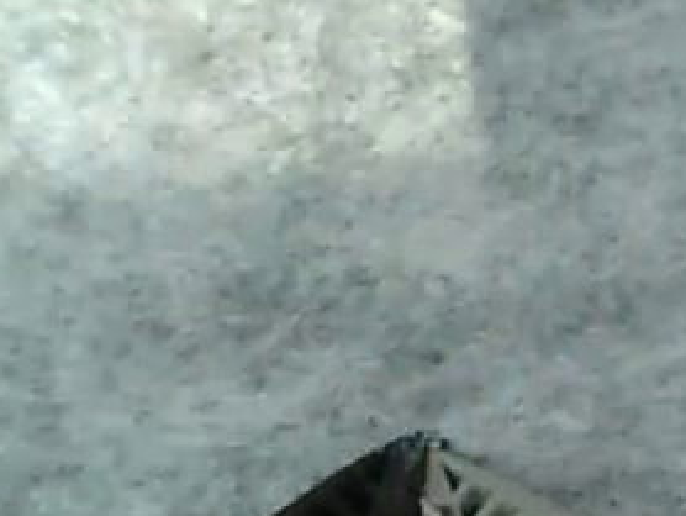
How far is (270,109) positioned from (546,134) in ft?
0.079

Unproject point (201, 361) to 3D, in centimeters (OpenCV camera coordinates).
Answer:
(-1.4, 1.0, 11.1)

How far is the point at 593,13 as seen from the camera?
9.2cm

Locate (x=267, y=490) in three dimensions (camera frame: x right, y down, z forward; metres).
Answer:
(-0.008, 0.024, 0.118)

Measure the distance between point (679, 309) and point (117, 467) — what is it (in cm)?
6.0

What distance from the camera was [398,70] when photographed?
0.096 meters

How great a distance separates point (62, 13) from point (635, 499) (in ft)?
0.237

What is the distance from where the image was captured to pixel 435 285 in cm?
10.5

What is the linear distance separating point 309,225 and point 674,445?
4.3cm

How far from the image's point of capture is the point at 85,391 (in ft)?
0.376

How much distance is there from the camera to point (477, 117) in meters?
0.097

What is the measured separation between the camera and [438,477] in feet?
0.368

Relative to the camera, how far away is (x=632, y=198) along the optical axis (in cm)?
9.9

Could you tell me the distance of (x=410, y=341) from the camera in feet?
0.354

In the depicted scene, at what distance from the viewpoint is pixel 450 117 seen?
0.319 feet

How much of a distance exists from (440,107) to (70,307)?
0.134 feet

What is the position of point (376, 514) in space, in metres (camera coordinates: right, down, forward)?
(0.003, 0.026, 0.111)

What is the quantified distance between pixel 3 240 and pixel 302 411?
0.105 feet
